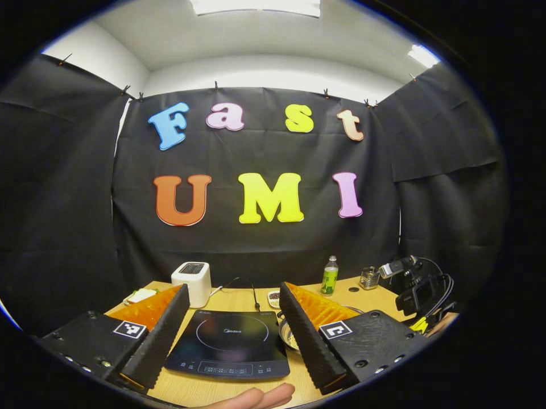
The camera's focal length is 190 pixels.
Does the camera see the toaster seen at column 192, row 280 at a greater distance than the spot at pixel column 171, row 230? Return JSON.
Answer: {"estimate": false}
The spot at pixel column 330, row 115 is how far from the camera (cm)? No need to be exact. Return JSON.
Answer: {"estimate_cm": 107}
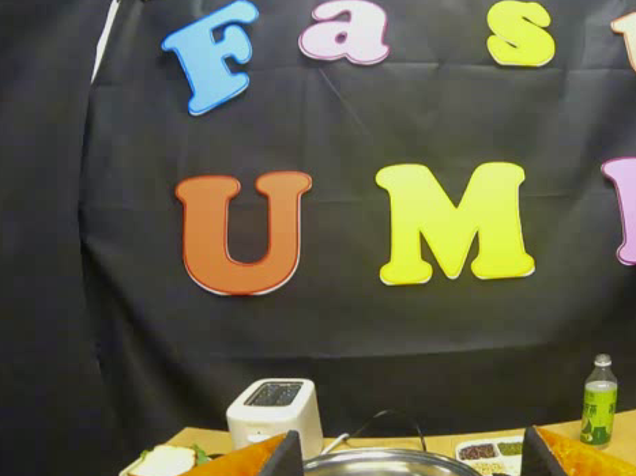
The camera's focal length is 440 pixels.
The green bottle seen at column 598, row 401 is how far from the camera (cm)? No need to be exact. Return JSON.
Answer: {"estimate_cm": 56}
